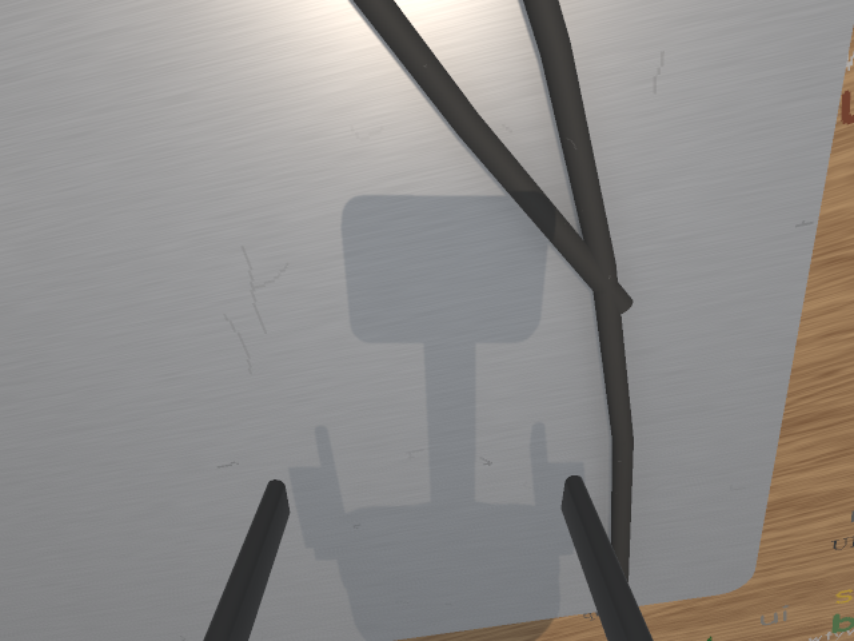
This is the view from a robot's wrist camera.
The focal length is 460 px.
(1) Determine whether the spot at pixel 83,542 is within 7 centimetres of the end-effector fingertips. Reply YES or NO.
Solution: NO
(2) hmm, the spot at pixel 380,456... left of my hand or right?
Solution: left
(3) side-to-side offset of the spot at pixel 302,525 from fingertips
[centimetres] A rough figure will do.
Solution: left 4 centimetres
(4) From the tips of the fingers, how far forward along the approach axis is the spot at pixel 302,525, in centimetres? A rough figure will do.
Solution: 4 centimetres
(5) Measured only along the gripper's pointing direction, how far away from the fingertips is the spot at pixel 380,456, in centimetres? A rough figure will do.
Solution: 4 centimetres
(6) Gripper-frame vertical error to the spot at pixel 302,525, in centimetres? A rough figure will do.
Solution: down 5 centimetres
